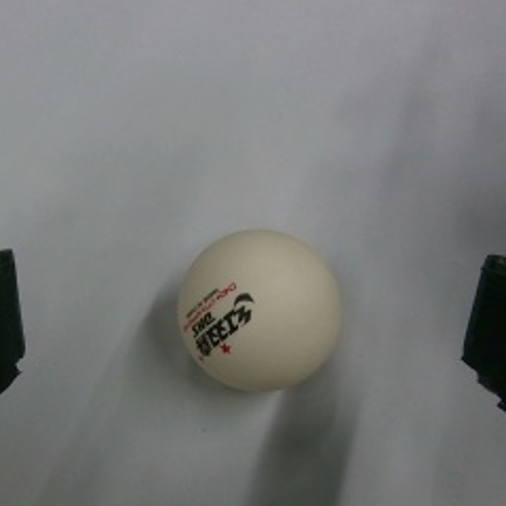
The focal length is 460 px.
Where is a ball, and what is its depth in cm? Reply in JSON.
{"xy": [260, 308], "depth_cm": 9.7}
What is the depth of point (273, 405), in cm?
12.5
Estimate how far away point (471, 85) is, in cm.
19.6
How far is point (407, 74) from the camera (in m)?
0.20
